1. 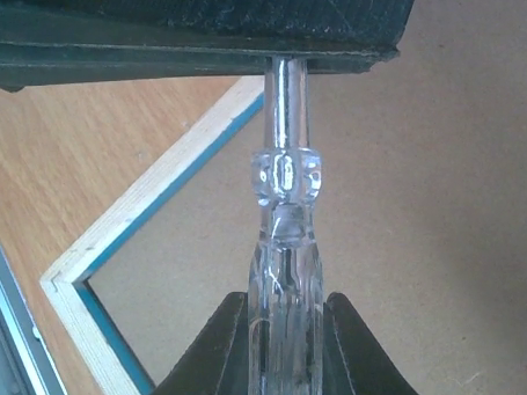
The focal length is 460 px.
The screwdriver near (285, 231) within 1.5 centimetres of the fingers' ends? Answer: no
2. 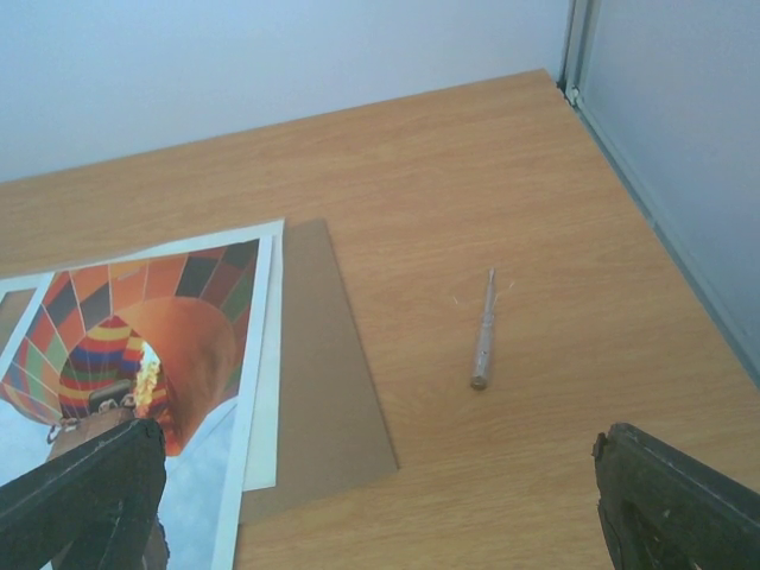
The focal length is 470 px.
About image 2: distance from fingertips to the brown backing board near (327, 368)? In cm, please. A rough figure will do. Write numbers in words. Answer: thirty-four centimetres
